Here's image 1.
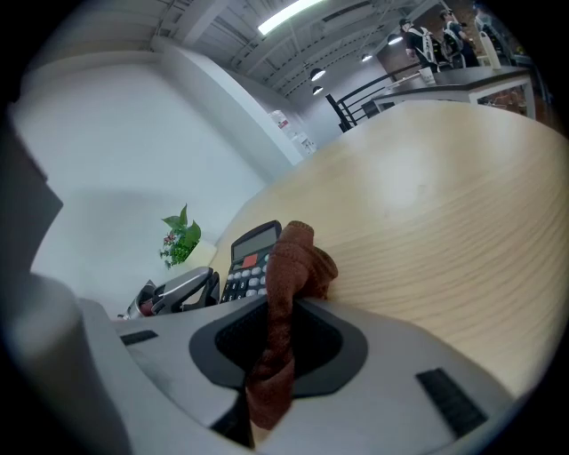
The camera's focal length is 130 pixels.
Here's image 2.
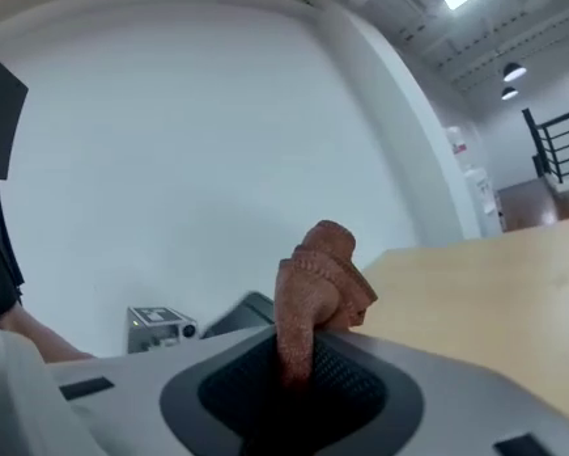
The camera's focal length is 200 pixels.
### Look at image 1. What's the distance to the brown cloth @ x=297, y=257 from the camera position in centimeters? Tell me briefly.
Approximately 9.9 centimetres.

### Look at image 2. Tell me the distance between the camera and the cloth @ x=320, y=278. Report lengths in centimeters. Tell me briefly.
Roughly 9.9 centimetres.

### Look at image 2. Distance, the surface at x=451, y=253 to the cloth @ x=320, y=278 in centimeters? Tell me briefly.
Roughly 71.2 centimetres in a straight line.

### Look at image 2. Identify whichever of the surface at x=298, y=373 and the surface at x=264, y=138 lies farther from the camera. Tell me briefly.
It would be the surface at x=264, y=138.

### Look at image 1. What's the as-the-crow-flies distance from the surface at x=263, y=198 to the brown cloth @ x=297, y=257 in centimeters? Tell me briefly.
Looks like 51.1 centimetres.

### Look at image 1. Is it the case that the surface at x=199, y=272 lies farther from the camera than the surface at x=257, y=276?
Yes

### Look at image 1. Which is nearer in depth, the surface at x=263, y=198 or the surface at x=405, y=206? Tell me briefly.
Closer: the surface at x=405, y=206

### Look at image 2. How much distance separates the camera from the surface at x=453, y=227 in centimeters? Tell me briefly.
That's 99.8 centimetres.

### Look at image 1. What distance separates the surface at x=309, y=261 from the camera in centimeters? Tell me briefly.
That's 10.3 centimetres.

